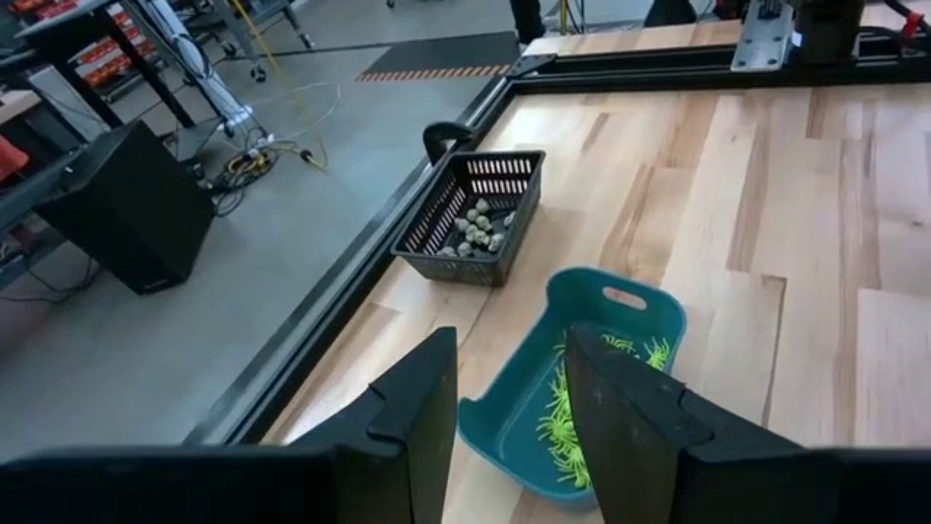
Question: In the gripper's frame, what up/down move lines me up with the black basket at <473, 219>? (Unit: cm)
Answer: Down 6.9 cm.

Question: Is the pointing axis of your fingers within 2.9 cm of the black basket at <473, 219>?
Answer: No.

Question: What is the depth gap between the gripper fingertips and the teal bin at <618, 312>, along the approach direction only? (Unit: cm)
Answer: 22.2 cm.

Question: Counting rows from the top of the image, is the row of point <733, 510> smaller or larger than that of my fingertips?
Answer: Larger.

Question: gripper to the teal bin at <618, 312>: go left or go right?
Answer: Right.

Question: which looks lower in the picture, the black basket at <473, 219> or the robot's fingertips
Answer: The robot's fingertips.

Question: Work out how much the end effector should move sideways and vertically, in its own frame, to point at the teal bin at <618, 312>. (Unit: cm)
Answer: Right 10.0 cm; down 9.7 cm.

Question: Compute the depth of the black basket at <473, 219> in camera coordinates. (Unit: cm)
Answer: 50.2 cm.

